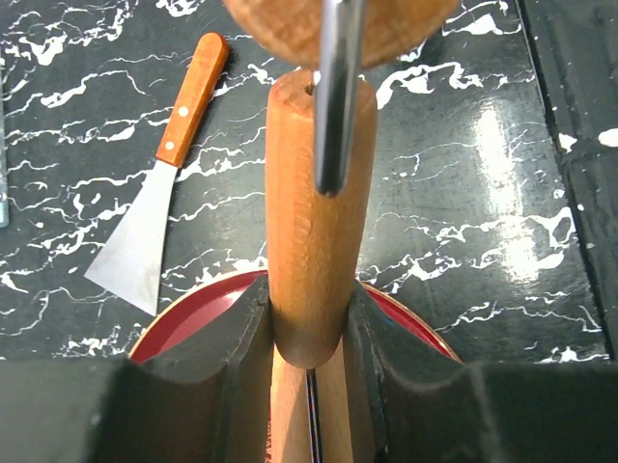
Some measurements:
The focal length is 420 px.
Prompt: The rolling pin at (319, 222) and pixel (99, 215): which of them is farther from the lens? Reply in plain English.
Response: Between the rolling pin at (319, 222) and pixel (99, 215), the object deeper in the scene is pixel (99, 215).

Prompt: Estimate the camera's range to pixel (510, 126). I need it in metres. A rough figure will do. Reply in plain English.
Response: Looking through the camera, pixel (510, 126) is about 0.29 m away.

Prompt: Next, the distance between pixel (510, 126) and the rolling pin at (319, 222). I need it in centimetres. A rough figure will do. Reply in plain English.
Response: A straight line from pixel (510, 126) to the rolling pin at (319, 222) would be 26 cm long.

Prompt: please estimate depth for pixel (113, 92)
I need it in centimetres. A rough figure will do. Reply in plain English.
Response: Pixel (113, 92) sits 39 cm from the camera.

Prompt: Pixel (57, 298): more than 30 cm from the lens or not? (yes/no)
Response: Yes

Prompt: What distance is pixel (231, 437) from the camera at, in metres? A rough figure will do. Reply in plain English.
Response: Looking through the camera, pixel (231, 437) is about 0.06 m away.

